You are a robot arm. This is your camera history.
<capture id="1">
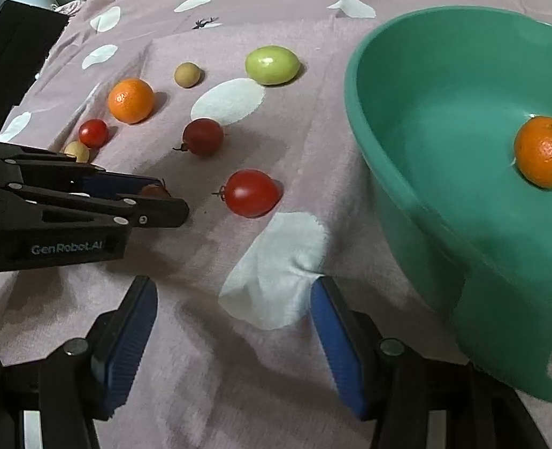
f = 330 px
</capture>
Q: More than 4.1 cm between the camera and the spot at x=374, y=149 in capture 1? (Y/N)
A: Y.
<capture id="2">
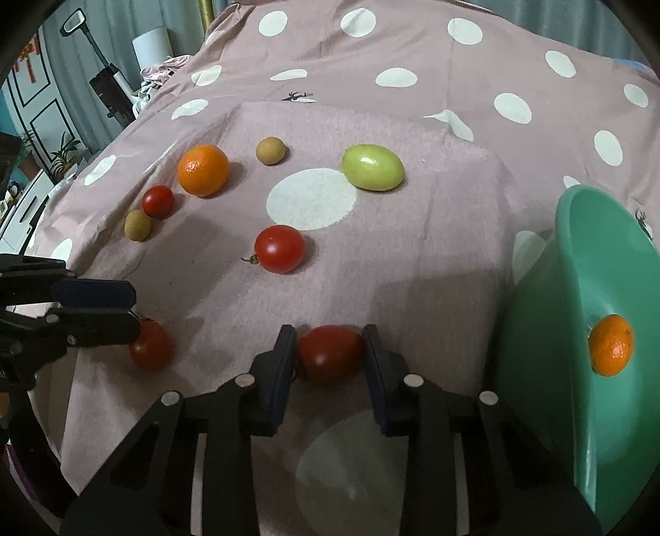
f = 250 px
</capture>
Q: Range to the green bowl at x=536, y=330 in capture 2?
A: 6.2 cm.
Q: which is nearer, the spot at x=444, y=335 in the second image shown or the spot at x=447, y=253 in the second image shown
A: The spot at x=444, y=335 in the second image shown.
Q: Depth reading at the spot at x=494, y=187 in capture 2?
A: 14.5 cm.
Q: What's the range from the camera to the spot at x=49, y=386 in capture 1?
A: 5.3 cm.
